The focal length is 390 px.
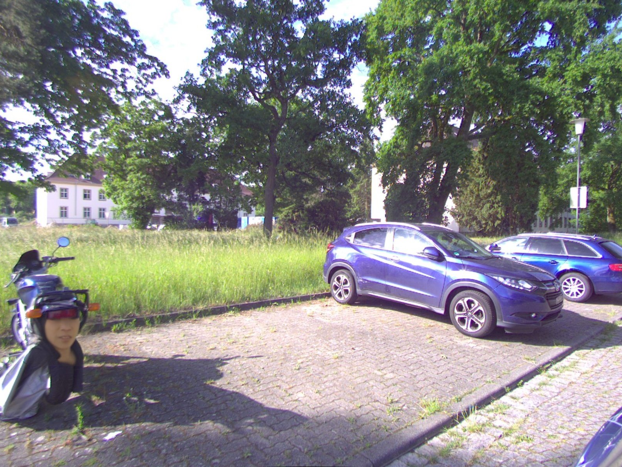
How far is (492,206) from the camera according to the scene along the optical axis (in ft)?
150

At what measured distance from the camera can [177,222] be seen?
4695 cm

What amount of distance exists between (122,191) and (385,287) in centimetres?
4784

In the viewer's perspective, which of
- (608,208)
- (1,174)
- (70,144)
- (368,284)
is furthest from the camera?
(608,208)

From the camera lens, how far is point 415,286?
6309 mm

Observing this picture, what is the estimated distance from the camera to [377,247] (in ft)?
23.0

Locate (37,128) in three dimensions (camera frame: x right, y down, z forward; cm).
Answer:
(-1586, -588, 2231)

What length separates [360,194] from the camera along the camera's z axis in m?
70.1

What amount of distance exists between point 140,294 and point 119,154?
153 ft

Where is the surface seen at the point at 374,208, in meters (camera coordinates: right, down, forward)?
(11.22, -4.25, 67.86)

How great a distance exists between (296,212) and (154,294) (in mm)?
28704

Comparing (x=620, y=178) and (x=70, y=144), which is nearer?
(x=70, y=144)

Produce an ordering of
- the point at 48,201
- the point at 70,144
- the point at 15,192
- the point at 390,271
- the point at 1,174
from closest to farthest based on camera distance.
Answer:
1. the point at 390,271
2. the point at 1,174
3. the point at 15,192
4. the point at 70,144
5. the point at 48,201

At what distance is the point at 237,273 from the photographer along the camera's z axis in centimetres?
793

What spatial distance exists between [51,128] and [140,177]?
20.4 m

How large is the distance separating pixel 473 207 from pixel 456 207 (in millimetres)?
2924

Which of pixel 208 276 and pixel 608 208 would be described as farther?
pixel 608 208

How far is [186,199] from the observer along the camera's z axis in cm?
4557

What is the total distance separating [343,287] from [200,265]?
2785mm

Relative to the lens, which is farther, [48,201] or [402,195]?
[48,201]

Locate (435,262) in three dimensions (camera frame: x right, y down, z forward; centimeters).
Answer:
(195, 44, 605)

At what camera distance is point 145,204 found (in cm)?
4726

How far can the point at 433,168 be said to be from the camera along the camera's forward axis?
24.7 m
